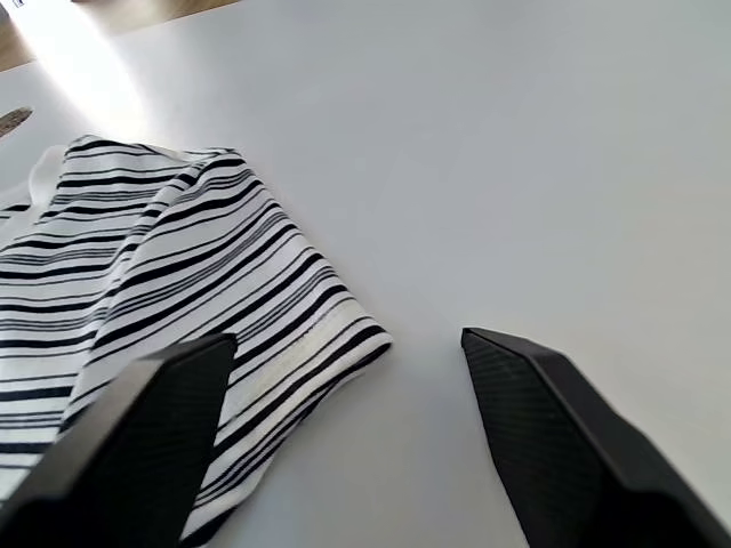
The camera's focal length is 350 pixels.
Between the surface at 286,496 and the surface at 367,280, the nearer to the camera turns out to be the surface at 286,496.
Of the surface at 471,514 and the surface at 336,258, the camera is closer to the surface at 471,514.
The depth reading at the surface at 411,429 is 9.7 centimetres.
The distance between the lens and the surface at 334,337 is 11.2 centimetres.
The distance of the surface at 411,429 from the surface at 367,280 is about 5.4 centimetres.
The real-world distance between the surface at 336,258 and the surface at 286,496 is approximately 8.2 centimetres.
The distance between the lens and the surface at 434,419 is 9.8 centimetres.
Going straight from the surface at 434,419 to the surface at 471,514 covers 2.3 centimetres.
